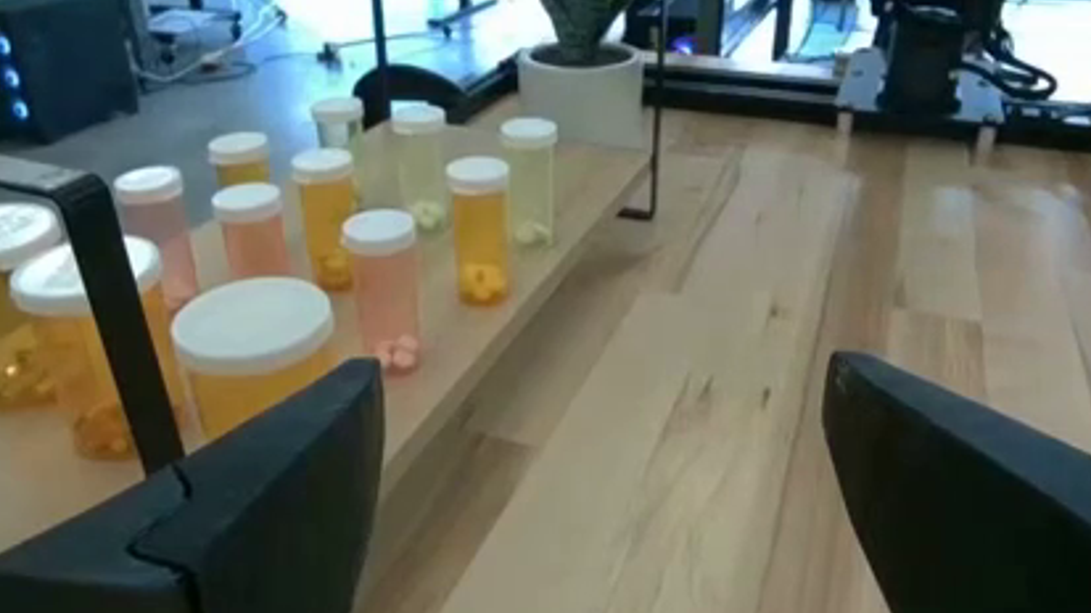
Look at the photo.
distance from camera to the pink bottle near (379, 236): 31 centimeters
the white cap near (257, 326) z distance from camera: 25 centimeters
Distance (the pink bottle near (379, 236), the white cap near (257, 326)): 7 centimeters
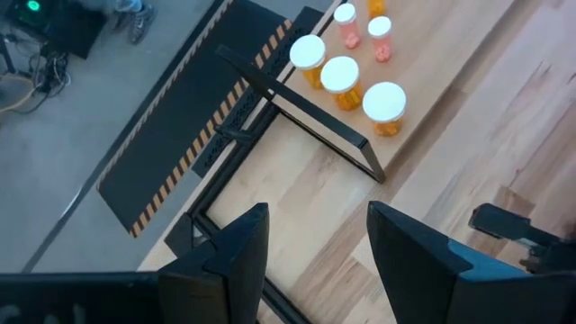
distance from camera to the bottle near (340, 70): 34 centimeters
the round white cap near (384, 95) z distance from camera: 31 centimeters
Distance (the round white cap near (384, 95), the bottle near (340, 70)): 6 centimeters
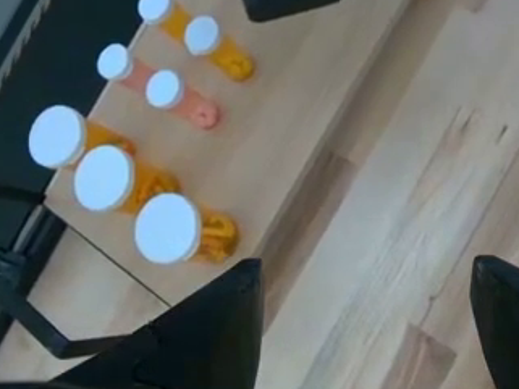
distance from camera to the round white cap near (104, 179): 35 centimeters
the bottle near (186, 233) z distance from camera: 33 centimeters
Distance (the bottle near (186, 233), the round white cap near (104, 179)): 8 centimeters
